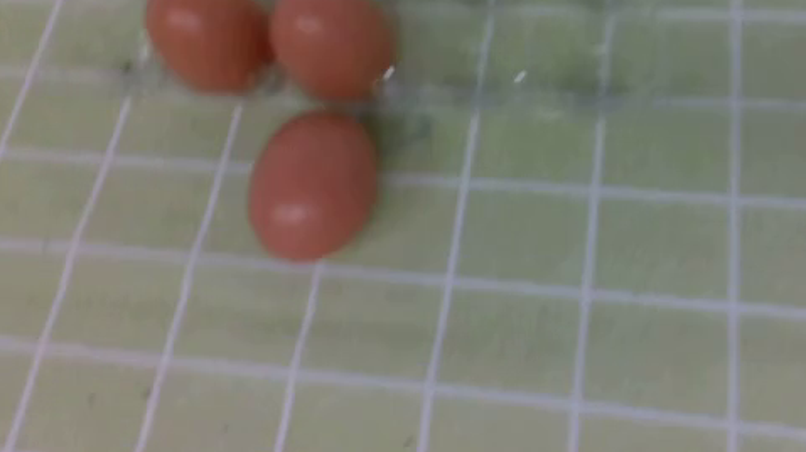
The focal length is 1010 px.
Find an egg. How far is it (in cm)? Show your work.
Location: (312, 194)
Opposite edges: (312, 112), (312, 260)
Size in pixels = 260 - 112 = 148 px
Actual size ~ 5.3 cm
Depth = focal length * actual size / size in pixels = 1010 * 5.3 / 148 = 36.2 cm
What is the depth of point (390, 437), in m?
0.327
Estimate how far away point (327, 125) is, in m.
0.353
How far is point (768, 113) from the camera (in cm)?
36.4
